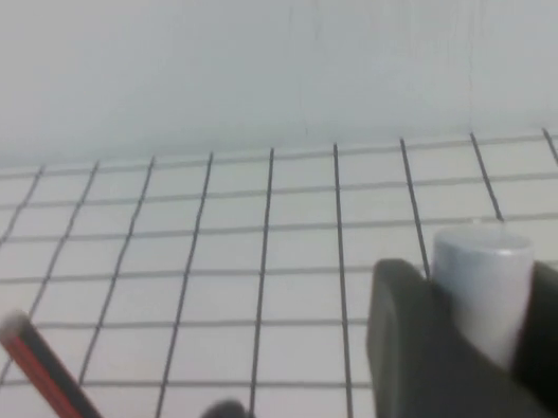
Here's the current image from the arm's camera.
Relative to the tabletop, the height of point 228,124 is 2.7 centimetres.
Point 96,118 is 4.2 centimetres above the tabletop.
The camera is 28.5 centimetres above the tabletop.
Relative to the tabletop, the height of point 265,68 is 7.2 centimetres.
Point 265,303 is 0.0 centimetres above the tabletop.
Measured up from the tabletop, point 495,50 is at 6.9 centimetres.
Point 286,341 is 0.0 centimetres above the tabletop.
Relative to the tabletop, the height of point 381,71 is 6.1 centimetres.
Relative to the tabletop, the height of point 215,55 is 8.7 centimetres.
